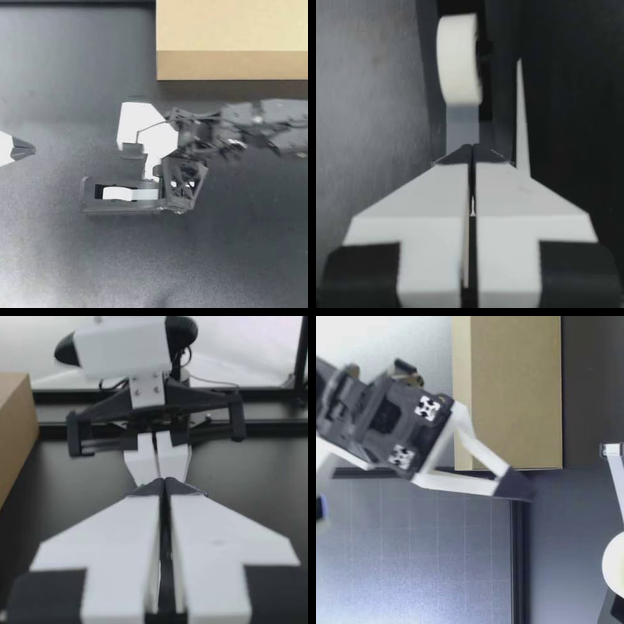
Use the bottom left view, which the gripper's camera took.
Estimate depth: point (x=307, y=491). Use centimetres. Point (x=307, y=491) sits about 60 centimetres away.
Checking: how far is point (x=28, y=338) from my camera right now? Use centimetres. The depth is 92 centimetres.
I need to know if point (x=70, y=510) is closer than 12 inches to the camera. No.
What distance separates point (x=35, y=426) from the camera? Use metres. I'd say 0.74 metres.
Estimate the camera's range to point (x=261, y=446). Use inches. Somewhere near 28 inches.
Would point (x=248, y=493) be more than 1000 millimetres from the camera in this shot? No.
